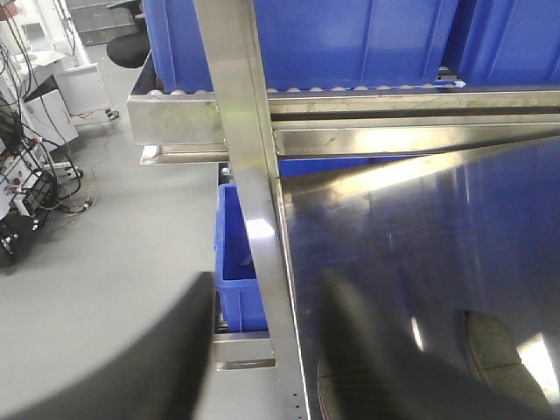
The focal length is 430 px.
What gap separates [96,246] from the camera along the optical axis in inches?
67.22

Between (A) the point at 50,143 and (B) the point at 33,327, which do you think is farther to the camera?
(A) the point at 50,143

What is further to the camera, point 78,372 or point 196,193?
point 196,193

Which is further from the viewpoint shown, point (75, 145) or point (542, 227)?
point (75, 145)

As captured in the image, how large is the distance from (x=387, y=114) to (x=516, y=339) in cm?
35.0

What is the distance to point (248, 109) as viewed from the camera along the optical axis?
53.1 cm

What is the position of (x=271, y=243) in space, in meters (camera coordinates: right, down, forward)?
(0.003, 0.080, 0.653)

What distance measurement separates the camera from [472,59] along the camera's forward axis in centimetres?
64.2

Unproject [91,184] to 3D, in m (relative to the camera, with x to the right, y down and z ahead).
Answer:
(-0.849, -0.032, 2.069)

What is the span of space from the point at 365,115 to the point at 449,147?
12.4cm

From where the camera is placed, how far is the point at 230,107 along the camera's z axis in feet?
1.730

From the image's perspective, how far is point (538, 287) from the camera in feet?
1.296

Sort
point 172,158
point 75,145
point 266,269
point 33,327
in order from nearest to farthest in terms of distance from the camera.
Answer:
point 172,158
point 266,269
point 33,327
point 75,145

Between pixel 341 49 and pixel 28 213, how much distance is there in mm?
1650

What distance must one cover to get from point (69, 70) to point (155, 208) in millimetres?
1090

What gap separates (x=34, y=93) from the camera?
2182 mm

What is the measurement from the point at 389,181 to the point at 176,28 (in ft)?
1.130

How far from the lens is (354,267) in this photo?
44.4 centimetres

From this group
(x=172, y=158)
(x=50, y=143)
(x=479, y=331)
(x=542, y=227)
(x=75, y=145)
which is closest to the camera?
(x=479, y=331)

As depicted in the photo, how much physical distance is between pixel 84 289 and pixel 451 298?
142.3 centimetres

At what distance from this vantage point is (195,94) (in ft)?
1.916

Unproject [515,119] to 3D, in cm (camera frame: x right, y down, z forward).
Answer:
(34.3, -10.0, 60.4)

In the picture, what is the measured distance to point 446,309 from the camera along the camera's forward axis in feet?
1.278
